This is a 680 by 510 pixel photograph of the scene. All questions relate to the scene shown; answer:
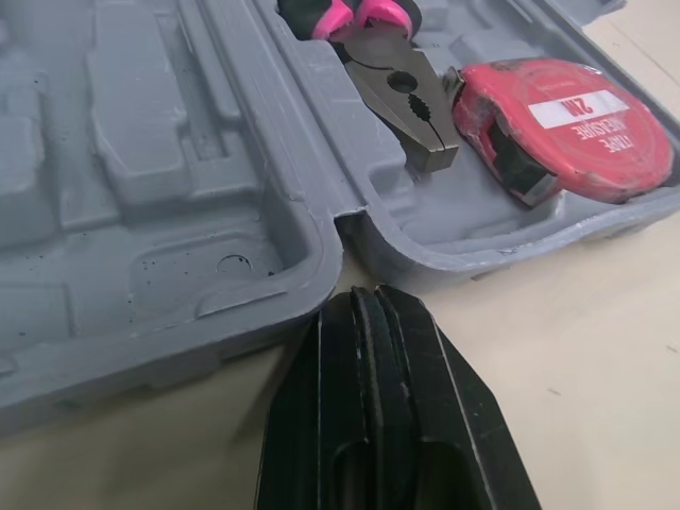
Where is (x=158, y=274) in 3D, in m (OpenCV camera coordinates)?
(-0.038, 0.004, 0.087)

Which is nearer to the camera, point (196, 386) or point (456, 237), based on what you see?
point (196, 386)

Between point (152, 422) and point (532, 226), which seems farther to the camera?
point (532, 226)

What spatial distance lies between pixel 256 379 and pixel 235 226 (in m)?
0.034

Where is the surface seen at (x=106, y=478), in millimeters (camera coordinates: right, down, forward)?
(-41, 39, 72)

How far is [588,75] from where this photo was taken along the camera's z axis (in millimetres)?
137

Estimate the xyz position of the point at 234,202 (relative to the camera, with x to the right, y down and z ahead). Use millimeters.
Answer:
(-24, -12, 94)

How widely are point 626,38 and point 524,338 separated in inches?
8.04

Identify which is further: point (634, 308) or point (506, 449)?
point (634, 308)

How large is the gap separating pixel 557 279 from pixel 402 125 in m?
0.060

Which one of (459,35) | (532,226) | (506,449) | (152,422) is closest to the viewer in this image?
(506,449)

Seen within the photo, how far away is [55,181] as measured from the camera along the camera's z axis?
0.089 m

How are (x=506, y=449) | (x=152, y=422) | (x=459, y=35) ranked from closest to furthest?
(x=506, y=449)
(x=152, y=422)
(x=459, y=35)

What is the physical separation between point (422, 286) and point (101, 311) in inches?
2.62

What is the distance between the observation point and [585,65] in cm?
15.3

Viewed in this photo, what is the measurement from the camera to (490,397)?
0.065 m

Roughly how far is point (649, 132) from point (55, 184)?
0.515 feet

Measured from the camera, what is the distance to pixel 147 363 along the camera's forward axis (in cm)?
6.4

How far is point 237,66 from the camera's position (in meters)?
0.107

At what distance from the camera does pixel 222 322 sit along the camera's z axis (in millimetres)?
68

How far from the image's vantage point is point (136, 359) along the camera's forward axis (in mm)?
63

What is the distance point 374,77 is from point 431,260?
0.064 m

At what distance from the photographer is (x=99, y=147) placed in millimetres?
89
